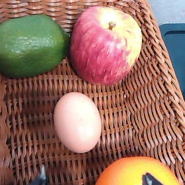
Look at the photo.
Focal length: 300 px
[request] Can you tell whether the apple at pixel (105,44) is broader than 40 millimetres? (yes/no)
[reply] yes
[request] Compute the norm of the vector from the apple at pixel (105,44) to the green fruit at pixel (26,46). A rough figure will do. Say it as you would aloud.
[reply] seventy-one millimetres
[request] Where along the depth axis is the apple at pixel (105,44), counting from the camera? A rough figure will do. Say it as you would aloud.
[reply] two hundred seventy-four millimetres
[request] distance camera the green fruit at pixel (26,46)
A rough figure will do. Say it as you would aloud.
[reply] two hundred seventy-three millimetres
